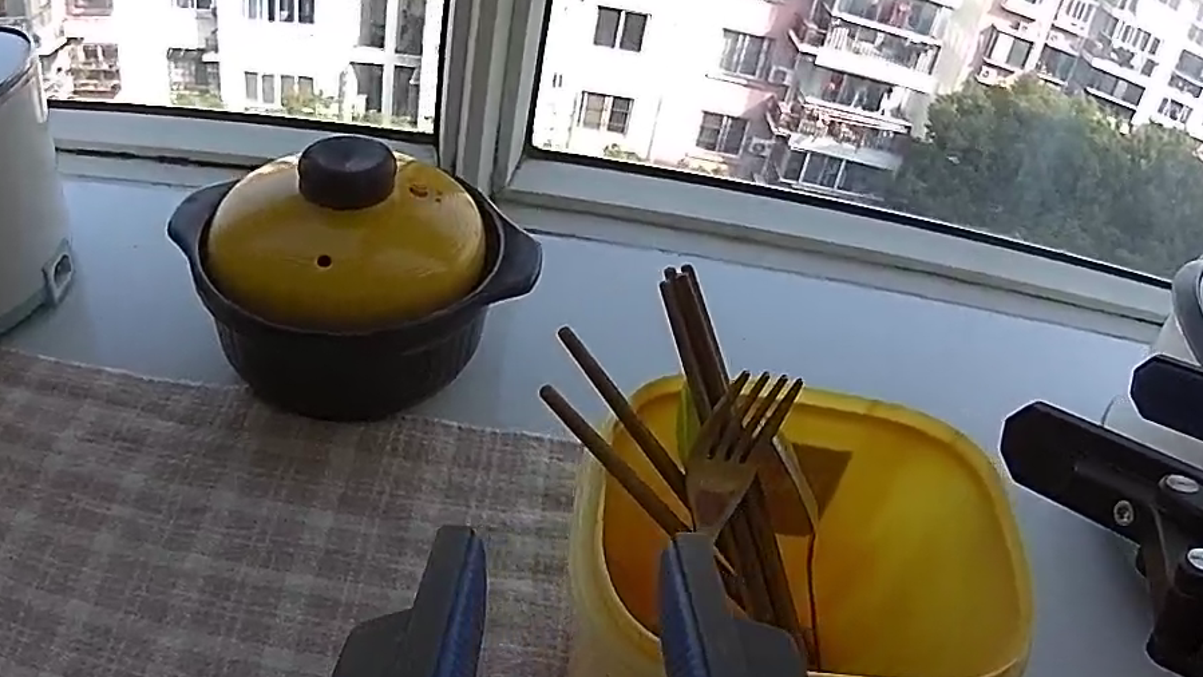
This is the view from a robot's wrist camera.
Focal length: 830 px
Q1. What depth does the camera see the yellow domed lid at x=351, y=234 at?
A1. Approximately 0.379 m.

